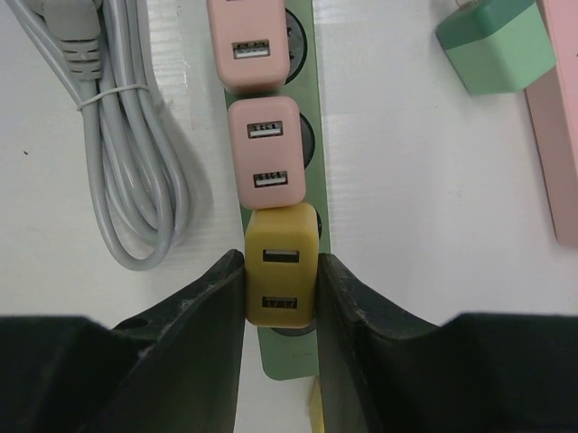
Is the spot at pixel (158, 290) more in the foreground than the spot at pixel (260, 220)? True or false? False.
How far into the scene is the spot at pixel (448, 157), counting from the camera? 21.3 centimeters.
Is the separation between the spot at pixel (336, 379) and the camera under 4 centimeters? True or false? False.
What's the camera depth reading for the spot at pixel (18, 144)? 18.9 centimeters.
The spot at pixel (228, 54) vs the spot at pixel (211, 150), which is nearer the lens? The spot at pixel (228, 54).
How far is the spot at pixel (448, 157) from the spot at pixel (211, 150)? 14.1 centimeters.
